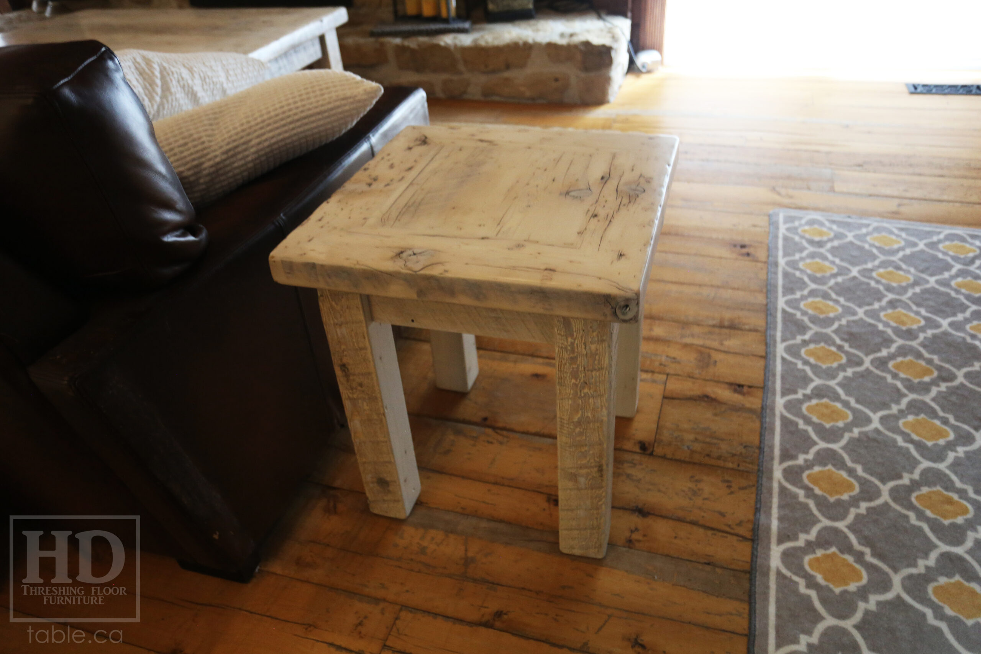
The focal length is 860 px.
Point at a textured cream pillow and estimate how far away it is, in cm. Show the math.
Position in the image: (261, 130)
Edge pixels: (171, 163), (377, 84)
Span in pixels = √((377 - 171)² + (163 - 84)²) = 221 px
Physical span ≈ 38.9 cm
Distance from the camera = focal length · physical span / span in pixels = 860 · 38.9 / 221 = 151.4 cm
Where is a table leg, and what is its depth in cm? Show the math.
Position in the image: (585, 431)
Edge pixels: (585, 320), (585, 555)
Span in pixels = 555 - 320 = 235 px
Physical span ≈ 38.0 cm
Distance from the camera = focal length · physical span / span in pixels = 860 · 38.0 / 235 = 139.1 cm
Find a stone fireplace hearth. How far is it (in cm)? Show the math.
Position in the image: (500, 59)
Edge pixels: (342, 57), (626, 61)
Span in pixels = √((626 - 342)² + (61 - 57)²) = 284 px
Physical span ≈ 122.3 cm
Distance from the camera = focal length · physical span / span in pixels = 860 · 122.3 / 284 = 370.3 cm
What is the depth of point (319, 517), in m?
1.688
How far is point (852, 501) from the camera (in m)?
1.630
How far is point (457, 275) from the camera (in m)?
1.254
